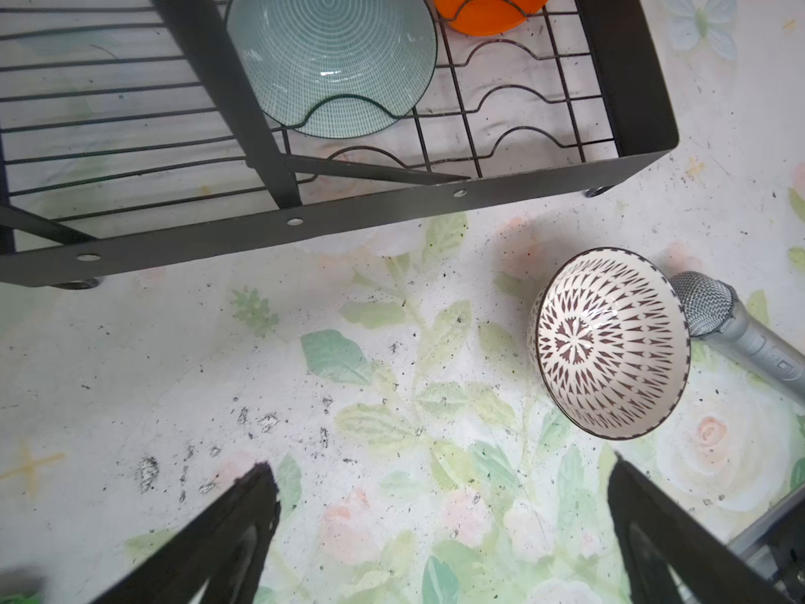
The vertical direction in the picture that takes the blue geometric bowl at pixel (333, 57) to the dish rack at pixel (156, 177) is down.
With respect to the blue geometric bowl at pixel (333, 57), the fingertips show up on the right side of the frame.
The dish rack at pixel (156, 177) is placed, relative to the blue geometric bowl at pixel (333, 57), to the left in this shot.
